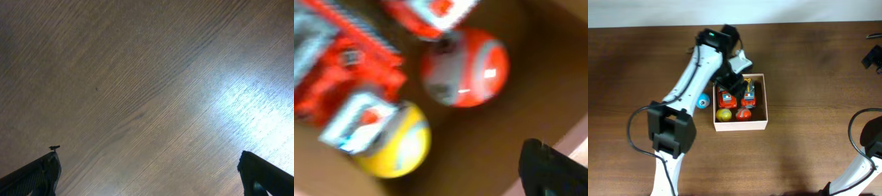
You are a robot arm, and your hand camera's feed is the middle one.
<question>What's the range from the camera to the red ball @ (465,69), in mm? Reply in plain English.</question>
<answer>Roughly 181 millimeters.</answer>
<question>Work out how far left or right the red ball @ (465,69) is from the claw. (in mm) Reply in plain English.</question>
<answer>Approximately 41 millimeters to the right.</answer>
